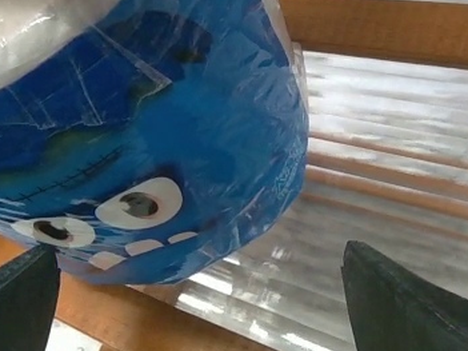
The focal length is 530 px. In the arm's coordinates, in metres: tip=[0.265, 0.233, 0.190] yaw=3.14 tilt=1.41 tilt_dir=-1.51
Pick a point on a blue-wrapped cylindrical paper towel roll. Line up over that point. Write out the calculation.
Blue-wrapped cylindrical paper towel roll: pixel (70, 72)
Where the gripper would land: (198, 257)
Offset right in the image ≈ 0.007 m (measured in the arm's xy plane; from this camera angle, the point appears left of the landing spot)
Offset up in the image ≈ 0.008 m
Image right, in the arm's axes = (cos(yaw), sin(yaw)) = (cos(3.14), sin(3.14)) = (-1.000, 0.002)
Image up, in the arm's axes = (-sin(yaw), cos(yaw)) = (-0.002, -1.000)
Move = offset right * image right + offset up * image up = 0.007 * (-1.000, 0.002) + 0.008 * (-0.002, -1.000) = (-0.007, -0.008) m
New position = tip + move = (0.265, 0.233) + (-0.007, -0.008) = (0.258, 0.225) m
Distance to move = sqrt((-0.007)^2 + (-0.008)^2) = 0.011 m
Lined up already (within 0.02 m)? 0.011 < 0.02, so yes
